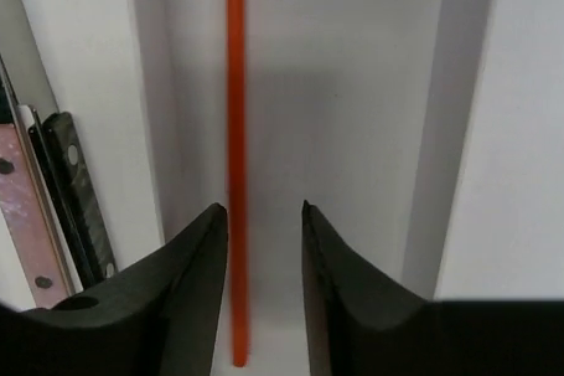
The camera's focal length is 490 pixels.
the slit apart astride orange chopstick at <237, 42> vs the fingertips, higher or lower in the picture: higher
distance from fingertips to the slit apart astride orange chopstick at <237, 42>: 0.052 meters
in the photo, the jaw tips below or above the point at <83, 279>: above
